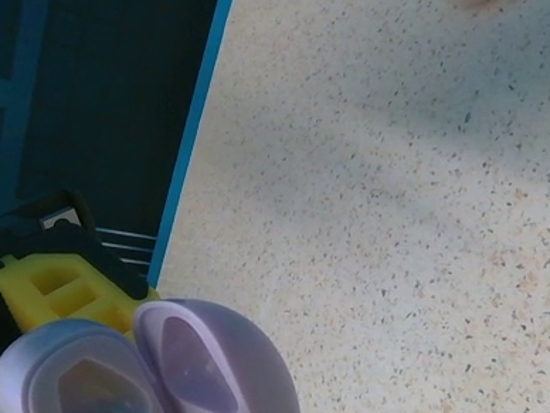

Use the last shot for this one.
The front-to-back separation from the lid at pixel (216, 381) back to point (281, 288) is 13 inches.
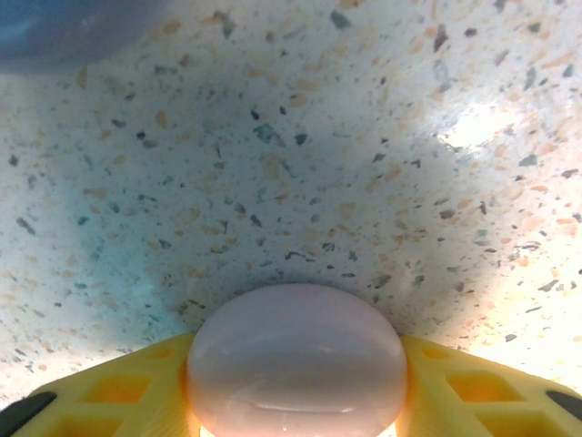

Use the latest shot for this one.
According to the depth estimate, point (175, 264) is 3 inches from the camera.
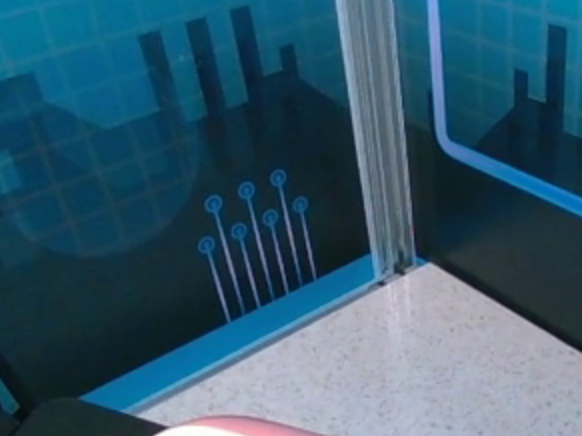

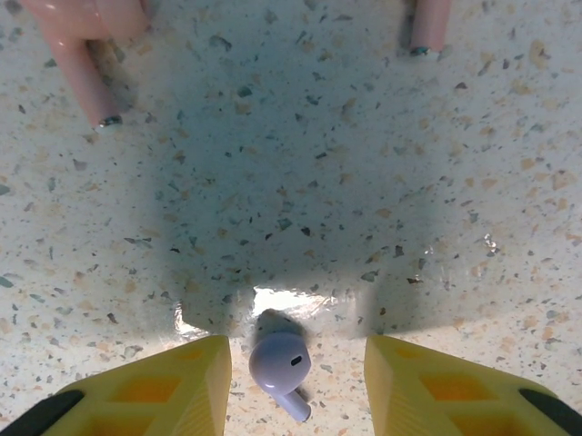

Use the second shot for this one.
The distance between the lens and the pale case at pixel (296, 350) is 3 inches.
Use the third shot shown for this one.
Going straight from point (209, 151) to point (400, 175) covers 8 inches.
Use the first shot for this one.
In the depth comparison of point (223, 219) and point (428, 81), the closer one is point (428, 81).
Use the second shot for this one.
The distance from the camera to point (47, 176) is 3 inches.
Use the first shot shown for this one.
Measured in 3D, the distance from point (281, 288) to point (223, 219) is 5 inches.
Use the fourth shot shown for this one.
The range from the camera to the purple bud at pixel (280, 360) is 4 inches.
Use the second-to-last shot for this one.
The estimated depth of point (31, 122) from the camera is 27 inches.
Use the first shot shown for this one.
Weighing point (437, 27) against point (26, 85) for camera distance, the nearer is point (437, 27).
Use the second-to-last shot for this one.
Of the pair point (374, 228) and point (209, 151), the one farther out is point (374, 228).
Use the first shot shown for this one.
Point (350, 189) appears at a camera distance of 14 inches.
